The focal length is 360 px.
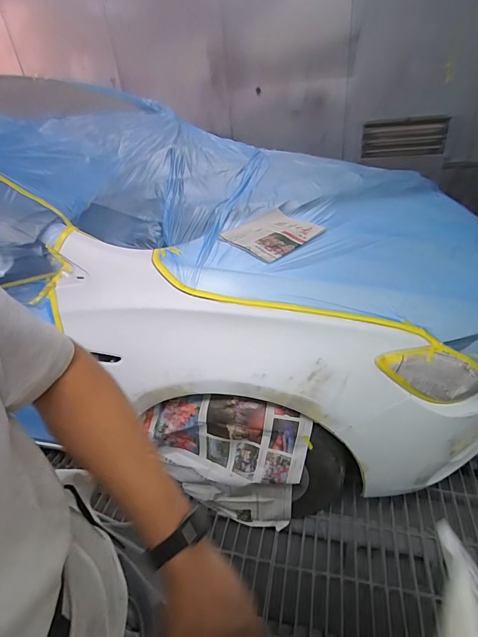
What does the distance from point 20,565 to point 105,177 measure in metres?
1.054

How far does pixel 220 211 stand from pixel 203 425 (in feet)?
2.084

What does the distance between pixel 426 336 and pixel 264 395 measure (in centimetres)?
40.8

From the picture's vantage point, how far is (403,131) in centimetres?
244.7

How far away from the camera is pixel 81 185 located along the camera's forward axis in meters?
1.010

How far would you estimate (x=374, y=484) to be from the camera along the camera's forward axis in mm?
1028

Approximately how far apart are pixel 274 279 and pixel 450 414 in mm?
541

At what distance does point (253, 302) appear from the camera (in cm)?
84.3

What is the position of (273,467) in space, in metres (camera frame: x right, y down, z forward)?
(0.096, 0.414, 1.006)

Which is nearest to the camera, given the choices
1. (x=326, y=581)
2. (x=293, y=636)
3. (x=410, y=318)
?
(x=410, y=318)

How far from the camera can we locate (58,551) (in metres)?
0.294

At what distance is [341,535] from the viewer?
1241mm

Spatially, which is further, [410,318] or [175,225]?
[175,225]

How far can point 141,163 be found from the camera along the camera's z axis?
3.673 ft

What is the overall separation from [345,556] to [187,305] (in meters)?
1.034

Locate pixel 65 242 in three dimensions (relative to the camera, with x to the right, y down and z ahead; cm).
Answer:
(-42.7, -18.8, 89.1)

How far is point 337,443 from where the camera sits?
38.77 inches

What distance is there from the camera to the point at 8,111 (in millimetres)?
1090

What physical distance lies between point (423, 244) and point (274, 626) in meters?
1.180

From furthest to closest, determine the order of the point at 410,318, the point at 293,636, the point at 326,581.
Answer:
the point at 326,581, the point at 293,636, the point at 410,318

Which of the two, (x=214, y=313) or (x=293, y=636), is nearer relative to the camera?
(x=214, y=313)

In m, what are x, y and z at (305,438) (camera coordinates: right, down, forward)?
(0.180, 0.322, 0.967)
